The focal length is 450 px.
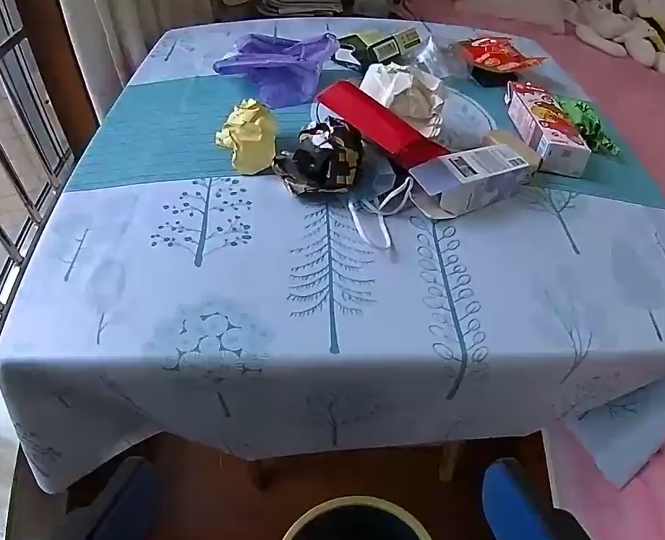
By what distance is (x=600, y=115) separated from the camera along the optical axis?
52.6cm

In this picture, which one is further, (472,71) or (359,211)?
(472,71)

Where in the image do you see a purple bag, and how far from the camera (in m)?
(278, 62), 0.439 m

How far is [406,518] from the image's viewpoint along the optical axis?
0.569 m

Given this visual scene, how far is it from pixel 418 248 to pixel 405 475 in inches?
26.28

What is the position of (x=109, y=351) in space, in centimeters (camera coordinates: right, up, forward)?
(-15.5, -5.2, 27.7)

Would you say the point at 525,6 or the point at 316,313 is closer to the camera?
the point at 316,313

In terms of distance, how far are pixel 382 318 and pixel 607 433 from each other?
33.5cm

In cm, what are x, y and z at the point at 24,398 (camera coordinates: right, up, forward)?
(-25.7, -9.7, 29.5)

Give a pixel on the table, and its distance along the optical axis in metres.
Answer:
(246,289), 0.311 metres

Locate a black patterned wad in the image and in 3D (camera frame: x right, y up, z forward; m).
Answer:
(325, 156), at (-0.005, 0.086, 0.327)

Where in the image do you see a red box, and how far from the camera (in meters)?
(383, 123), 0.324 meters

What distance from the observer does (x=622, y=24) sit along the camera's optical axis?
1.128 meters

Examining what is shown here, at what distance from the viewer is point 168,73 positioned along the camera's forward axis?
55.1cm

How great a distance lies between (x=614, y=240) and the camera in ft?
1.176

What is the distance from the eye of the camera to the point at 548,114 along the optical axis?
1.382 feet

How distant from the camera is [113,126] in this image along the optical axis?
0.465 meters

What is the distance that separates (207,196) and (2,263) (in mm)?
636

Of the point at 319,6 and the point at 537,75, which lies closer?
the point at 537,75

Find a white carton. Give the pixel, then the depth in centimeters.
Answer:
[473, 177], 34.2 centimeters

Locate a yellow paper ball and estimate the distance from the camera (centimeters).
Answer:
[249,134], 37.0 centimeters

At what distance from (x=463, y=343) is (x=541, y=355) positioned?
5.9 centimetres

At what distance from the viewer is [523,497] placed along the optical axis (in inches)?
3.41
